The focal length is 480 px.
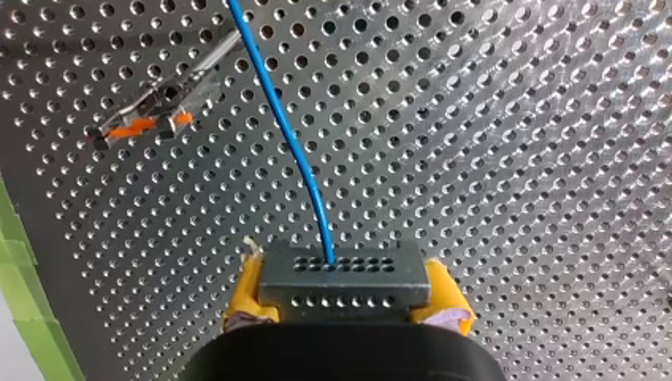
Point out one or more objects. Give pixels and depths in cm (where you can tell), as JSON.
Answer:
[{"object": "blue cable", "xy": [298, 156]}, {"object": "clip", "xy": [149, 119], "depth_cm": 16.9}, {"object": "post", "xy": [208, 62]}, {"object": "table", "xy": [514, 159], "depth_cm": 34.5}, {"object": "connector", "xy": [341, 275]}]

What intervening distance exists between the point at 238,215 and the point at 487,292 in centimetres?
22.0

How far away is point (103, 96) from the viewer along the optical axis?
33.4cm

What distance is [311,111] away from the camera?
33.3 centimetres

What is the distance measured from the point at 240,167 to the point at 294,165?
0.134ft

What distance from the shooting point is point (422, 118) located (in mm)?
333

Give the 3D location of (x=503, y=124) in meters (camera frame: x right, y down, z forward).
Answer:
(0.115, -0.055, 0.332)

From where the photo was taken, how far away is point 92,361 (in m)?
0.476

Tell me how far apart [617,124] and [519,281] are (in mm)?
145

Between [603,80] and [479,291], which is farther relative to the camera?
[479,291]

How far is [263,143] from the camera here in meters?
0.347

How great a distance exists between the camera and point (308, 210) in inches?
14.74

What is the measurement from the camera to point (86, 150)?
1.168 ft

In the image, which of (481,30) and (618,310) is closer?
(481,30)

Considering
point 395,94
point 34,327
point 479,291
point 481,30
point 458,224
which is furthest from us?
point 34,327

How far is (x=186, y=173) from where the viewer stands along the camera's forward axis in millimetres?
368

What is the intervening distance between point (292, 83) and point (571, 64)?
182 millimetres

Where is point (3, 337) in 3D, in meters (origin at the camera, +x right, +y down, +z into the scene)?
(-0.328, 0.131, 0.468)
